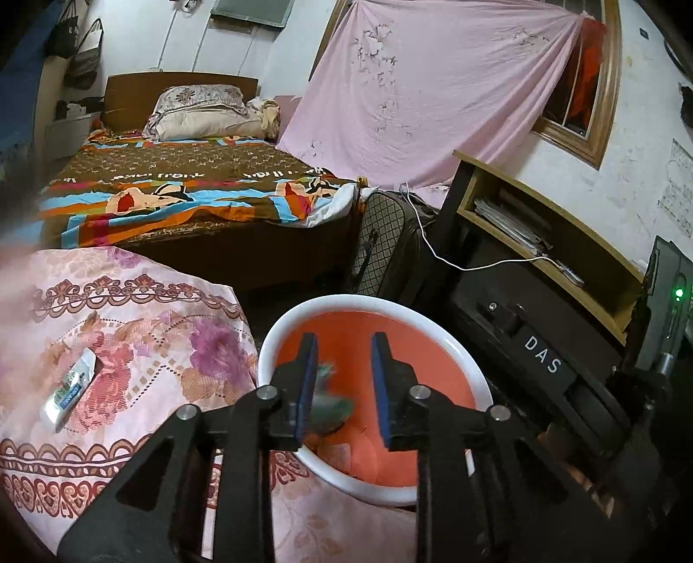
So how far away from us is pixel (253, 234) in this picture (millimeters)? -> ~634 mm
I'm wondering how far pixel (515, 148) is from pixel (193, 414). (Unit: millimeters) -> ~1029 mm
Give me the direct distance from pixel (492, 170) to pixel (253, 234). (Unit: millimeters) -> ~595 mm
